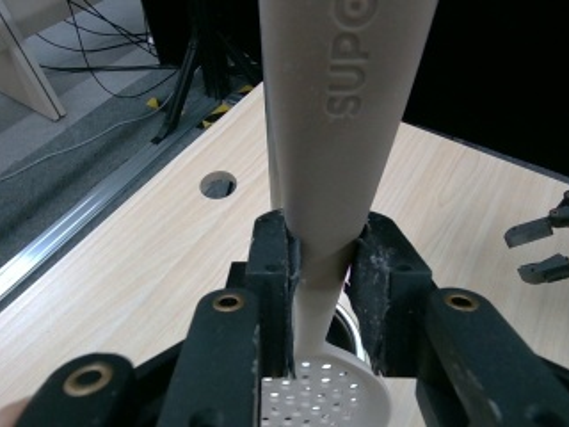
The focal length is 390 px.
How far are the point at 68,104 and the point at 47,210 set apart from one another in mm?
591

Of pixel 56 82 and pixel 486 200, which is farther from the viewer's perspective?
pixel 56 82

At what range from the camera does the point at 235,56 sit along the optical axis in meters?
1.466

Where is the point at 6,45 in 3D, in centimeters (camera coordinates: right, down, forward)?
(-96.7, -58.5, 134.6)

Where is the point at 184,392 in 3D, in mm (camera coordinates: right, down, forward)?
(-13, 24, 51)

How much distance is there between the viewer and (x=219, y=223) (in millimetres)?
481

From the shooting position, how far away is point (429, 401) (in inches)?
2.73

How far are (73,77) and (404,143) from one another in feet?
5.776

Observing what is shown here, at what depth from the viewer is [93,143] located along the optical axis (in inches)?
59.78

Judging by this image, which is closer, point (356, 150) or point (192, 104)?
point (356, 150)

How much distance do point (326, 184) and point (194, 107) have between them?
5.484ft

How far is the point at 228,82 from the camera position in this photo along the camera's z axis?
1.646 m

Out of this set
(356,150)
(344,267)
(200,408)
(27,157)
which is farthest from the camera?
(27,157)

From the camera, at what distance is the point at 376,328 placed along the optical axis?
0.082 metres

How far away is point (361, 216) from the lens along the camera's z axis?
0.289 ft

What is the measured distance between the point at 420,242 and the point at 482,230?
82 millimetres

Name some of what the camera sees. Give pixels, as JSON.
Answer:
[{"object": "perforated bowl", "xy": [322, 399]}]

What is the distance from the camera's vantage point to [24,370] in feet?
1.233
